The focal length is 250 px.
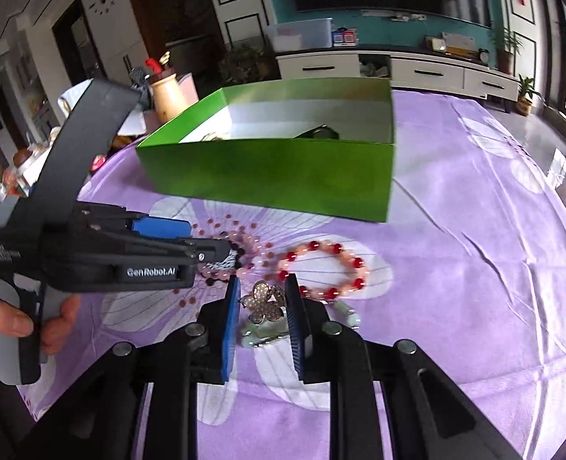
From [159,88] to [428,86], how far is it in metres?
1.803

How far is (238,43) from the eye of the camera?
167.5 centimetres

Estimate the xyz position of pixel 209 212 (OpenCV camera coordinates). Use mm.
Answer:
(-76, -18, 247)

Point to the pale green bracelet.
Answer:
[350,317]

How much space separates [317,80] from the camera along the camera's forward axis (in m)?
0.304

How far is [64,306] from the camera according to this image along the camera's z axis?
0.104 meters

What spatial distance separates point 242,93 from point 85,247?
1.178ft

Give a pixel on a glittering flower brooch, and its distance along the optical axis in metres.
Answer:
[263,303], 0.120 metres

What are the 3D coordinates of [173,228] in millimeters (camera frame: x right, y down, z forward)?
(-99, -1, 209)

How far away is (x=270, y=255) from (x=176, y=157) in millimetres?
138

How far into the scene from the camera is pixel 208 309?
0.093 m

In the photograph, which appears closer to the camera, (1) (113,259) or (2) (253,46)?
(1) (113,259)

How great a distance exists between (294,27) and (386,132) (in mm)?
1630

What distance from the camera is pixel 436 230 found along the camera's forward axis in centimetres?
18.1

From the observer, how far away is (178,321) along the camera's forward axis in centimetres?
16.6

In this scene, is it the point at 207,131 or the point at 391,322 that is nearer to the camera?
the point at 391,322

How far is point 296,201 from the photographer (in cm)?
21.5

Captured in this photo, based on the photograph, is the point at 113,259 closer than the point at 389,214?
Yes

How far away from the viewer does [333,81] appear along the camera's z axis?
11.63 inches
